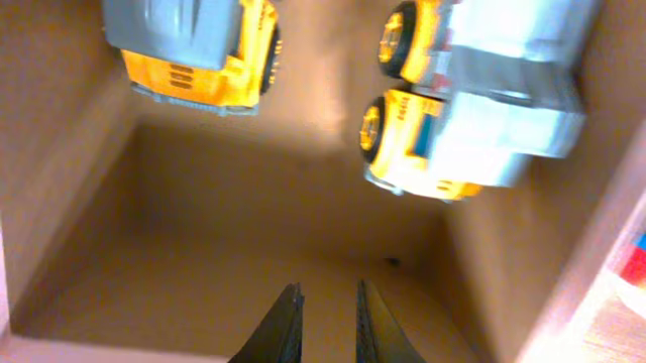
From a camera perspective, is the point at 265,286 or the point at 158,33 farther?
the point at 265,286

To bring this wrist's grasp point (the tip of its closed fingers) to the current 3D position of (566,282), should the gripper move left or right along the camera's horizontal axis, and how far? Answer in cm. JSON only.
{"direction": "right", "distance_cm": 8.3}

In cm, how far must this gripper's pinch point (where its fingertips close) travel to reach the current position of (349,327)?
7.2

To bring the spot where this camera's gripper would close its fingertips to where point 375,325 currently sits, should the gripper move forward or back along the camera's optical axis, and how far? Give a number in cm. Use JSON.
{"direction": "back", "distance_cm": 2.7}

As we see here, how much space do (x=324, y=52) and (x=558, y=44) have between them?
10.1 centimetres

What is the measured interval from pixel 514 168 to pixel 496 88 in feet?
0.11

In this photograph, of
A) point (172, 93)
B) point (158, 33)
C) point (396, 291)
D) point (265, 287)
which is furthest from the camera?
point (396, 291)

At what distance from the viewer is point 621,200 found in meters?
0.10

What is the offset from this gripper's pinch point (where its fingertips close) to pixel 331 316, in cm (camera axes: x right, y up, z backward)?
(0.6, -3.1, -6.4)

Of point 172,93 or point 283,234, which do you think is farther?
point 283,234

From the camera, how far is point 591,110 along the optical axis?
0.350ft

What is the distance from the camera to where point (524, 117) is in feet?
0.36

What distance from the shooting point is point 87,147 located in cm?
13.8

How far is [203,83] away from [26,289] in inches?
3.71

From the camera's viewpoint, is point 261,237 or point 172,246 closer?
point 172,246

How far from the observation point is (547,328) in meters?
0.12

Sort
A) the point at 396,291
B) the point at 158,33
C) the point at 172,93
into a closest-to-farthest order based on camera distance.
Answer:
the point at 158,33
the point at 172,93
the point at 396,291

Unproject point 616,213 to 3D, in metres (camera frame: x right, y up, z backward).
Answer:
(0.089, -0.010, -0.097)

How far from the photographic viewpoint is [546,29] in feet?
0.36

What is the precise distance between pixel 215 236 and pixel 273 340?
14.6 cm

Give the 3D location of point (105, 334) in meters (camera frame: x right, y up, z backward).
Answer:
(-0.077, -0.055, -0.116)

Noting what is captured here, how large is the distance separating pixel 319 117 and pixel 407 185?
6.3 cm

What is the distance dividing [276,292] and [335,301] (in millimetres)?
31

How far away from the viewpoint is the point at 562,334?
114mm

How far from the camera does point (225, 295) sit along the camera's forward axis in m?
0.15

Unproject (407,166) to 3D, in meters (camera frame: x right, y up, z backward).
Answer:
(0.039, 0.006, -0.145)

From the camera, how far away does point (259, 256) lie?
0.19 m
